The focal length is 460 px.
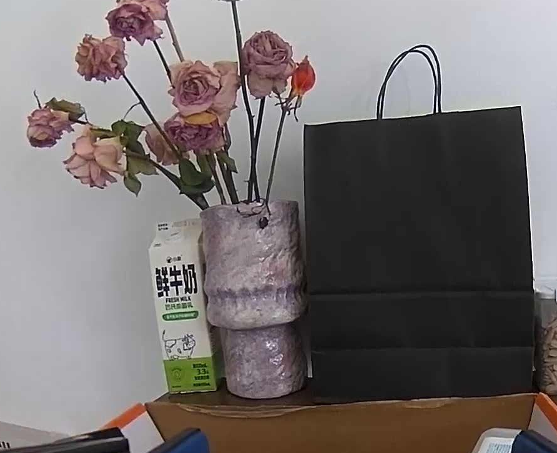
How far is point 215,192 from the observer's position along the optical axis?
1.988 ft

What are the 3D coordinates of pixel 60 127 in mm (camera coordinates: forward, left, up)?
(580, 299, 146)

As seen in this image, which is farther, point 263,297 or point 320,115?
point 320,115

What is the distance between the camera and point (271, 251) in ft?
1.811

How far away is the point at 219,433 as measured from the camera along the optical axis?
355 mm

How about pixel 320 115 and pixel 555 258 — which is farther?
pixel 320 115

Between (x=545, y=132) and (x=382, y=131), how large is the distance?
0.228 metres

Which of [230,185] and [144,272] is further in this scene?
[144,272]

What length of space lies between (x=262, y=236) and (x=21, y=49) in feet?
2.584

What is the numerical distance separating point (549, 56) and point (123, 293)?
755 millimetres

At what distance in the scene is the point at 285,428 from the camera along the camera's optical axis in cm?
33.9

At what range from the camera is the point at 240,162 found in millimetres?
576

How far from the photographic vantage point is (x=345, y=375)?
0.513 meters

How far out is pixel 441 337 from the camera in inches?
18.82

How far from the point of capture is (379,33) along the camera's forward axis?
2.010 feet

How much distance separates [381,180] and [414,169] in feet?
0.132

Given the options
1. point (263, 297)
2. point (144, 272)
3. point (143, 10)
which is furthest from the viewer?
point (144, 272)

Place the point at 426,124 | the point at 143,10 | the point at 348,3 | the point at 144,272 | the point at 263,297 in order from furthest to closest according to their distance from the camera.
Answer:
1. the point at 144,272
2. the point at 348,3
3. the point at 263,297
4. the point at 426,124
5. the point at 143,10

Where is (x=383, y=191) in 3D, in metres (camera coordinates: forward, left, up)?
(0.514, -0.116, 0.041)

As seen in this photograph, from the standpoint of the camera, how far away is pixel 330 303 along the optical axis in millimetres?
524

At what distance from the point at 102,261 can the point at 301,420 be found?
1.855ft

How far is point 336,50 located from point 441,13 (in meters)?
0.158

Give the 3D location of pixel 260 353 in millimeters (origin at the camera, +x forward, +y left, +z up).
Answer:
(560, 25, -155)
